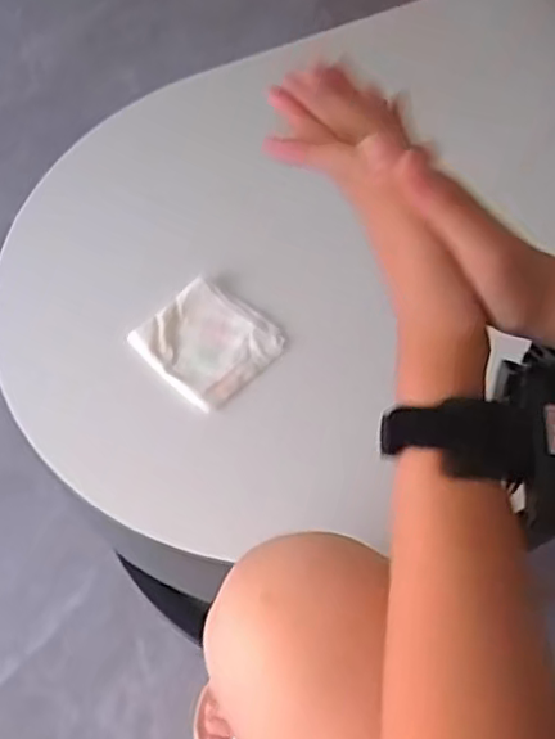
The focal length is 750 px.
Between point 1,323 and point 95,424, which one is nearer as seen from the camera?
point 95,424

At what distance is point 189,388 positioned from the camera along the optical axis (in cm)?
61.8

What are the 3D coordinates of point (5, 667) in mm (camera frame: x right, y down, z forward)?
(-300, 321, 890)

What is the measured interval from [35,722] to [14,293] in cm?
47.1

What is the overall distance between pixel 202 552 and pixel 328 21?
6.461 feet

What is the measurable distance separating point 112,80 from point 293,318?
106.1 cm

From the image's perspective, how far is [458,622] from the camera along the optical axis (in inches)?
13.17

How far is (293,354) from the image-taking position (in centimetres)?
63.3

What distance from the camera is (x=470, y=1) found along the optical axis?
88.0 cm

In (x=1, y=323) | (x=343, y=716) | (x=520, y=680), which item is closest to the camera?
(x=520, y=680)

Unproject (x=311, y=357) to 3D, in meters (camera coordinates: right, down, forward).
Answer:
(0.029, -0.013, 0.634)

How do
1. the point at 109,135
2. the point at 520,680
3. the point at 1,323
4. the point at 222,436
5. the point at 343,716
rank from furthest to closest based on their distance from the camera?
the point at 109,135
the point at 1,323
the point at 222,436
the point at 343,716
the point at 520,680

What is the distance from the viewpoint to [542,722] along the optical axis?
316mm

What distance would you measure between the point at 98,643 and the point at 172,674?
0.092 meters

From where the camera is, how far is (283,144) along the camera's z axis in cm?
35.6

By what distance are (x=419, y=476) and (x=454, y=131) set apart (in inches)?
20.18

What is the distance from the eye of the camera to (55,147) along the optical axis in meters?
1.384

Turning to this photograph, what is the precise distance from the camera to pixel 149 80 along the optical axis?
146.7cm

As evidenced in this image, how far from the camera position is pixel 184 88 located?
858 mm

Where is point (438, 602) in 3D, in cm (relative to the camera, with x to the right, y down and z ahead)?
(6.9, 9.7, 33.9)

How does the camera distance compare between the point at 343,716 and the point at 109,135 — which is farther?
the point at 109,135

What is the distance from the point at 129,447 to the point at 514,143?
49.8 cm
